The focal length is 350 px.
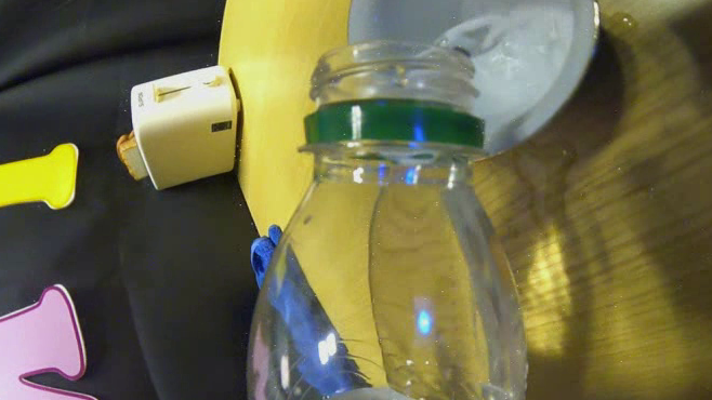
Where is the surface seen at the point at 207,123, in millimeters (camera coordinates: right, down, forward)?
(-212, -133, 460)

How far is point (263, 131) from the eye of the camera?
1.340 ft

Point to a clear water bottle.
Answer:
(386, 304)

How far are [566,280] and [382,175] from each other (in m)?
0.106

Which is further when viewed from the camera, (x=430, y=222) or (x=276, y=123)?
(x=276, y=123)

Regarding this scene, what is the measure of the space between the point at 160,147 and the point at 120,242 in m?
0.177

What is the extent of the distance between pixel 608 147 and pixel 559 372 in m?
0.117

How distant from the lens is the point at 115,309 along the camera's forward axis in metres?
0.378

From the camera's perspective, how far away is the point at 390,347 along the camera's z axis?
0.059 m

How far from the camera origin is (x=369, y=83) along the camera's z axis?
7.4 centimetres

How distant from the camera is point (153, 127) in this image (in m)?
0.415

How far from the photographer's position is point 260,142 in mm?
430

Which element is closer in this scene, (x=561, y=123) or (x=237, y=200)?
(x=561, y=123)

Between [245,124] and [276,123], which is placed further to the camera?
[245,124]

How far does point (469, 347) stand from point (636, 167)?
0.308 ft

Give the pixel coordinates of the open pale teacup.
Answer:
[480, 2]

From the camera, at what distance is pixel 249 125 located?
46.2 centimetres

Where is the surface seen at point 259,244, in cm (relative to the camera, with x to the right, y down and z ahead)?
(-11.9, 5.9, 40.8)

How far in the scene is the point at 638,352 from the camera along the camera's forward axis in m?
0.090
